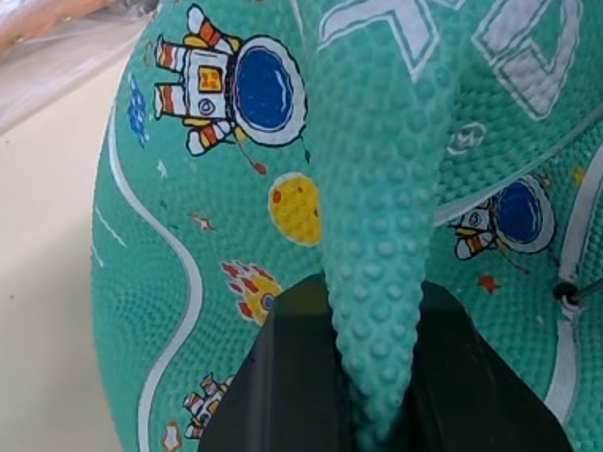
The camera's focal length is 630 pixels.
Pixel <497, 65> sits 3.2 inches from the camera.
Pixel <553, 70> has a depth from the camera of 3.6 inches.
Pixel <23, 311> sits 9.7 inches from the camera.
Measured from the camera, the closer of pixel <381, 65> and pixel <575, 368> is pixel <381, 65>.
